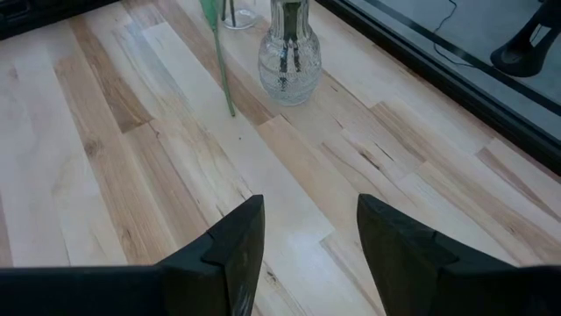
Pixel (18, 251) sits 268 mm from the camera.
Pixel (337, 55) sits 408 mm from the camera.
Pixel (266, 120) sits 347 mm from the camera.
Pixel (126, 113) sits 356 mm from the camera.
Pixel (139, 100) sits 368 mm from the camera.
